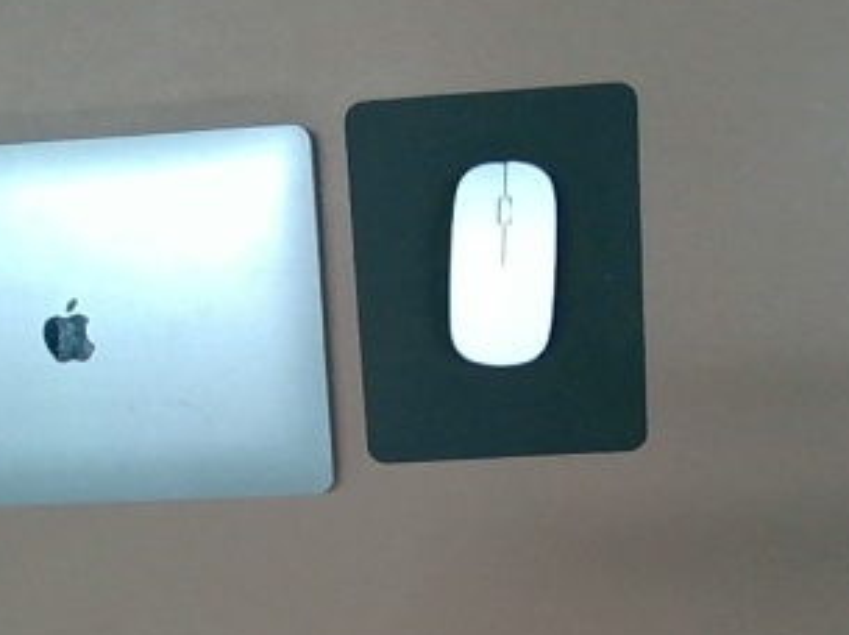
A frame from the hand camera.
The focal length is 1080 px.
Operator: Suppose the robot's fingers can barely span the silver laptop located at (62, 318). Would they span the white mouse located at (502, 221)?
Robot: yes
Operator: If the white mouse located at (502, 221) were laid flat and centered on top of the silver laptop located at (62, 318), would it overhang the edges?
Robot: no
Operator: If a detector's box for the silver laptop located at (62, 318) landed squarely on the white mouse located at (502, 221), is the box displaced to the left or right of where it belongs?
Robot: right
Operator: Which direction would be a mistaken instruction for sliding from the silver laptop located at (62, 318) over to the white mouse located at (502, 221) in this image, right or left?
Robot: left
